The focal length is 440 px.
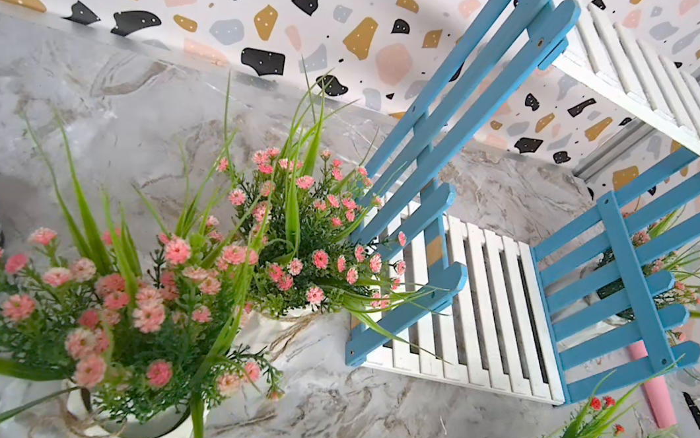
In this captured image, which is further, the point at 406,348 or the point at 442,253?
the point at 406,348

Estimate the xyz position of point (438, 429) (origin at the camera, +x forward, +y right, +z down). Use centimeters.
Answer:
(42.5, 8.7, 19.7)

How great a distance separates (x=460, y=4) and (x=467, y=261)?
0.30m

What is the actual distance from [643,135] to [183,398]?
0.88m

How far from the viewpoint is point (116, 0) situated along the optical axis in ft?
1.59

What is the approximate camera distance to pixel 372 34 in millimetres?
581

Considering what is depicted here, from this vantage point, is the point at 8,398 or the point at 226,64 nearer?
the point at 8,398

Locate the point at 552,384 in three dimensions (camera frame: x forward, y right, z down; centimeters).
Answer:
(51.0, 23.8, 18.4)

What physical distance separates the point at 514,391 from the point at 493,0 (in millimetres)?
363

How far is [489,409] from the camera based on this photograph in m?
0.47

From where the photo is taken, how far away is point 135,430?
0.25 meters

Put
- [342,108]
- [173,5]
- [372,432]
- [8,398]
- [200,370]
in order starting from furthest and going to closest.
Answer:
[342,108]
[173,5]
[372,432]
[8,398]
[200,370]

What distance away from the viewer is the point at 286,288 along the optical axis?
0.27 m

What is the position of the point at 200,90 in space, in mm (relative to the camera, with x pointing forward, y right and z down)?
(503, -165, -129)

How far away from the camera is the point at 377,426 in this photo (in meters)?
0.40

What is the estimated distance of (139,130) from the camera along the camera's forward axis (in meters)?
0.44

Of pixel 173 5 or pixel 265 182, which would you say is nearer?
pixel 265 182

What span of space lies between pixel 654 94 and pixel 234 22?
424 mm

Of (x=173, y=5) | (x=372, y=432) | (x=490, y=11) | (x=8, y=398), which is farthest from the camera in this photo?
(x=173, y=5)

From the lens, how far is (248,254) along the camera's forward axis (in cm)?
19.6

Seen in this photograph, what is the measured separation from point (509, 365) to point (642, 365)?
129 mm

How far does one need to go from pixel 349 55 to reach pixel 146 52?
9.57 inches

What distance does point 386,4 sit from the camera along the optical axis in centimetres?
55.3
